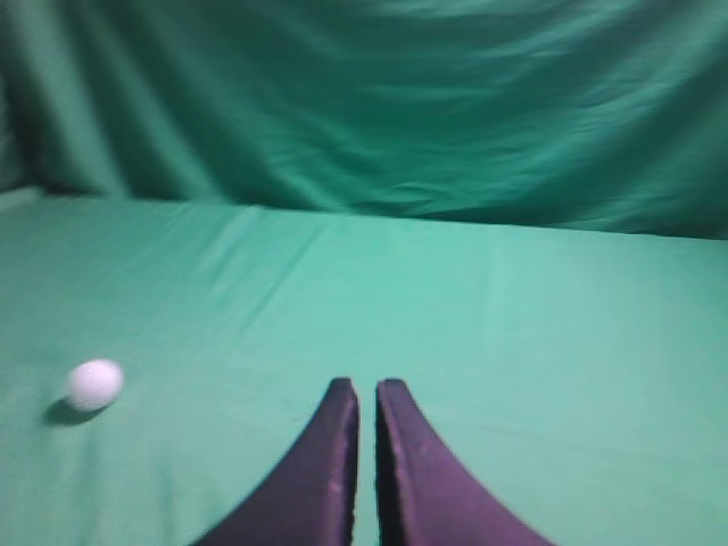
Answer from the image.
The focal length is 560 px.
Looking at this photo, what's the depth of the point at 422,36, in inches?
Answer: Depth: 26.9 inches.
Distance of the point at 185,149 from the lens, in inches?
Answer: 34.4 inches from the camera.
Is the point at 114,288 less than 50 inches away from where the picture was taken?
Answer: Yes.
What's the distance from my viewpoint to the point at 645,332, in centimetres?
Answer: Depth: 52.3 centimetres.
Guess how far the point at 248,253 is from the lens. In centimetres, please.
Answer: The camera is 71.6 centimetres from the point at 248,253.
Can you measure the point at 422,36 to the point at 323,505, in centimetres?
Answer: Just about 68.3 centimetres.
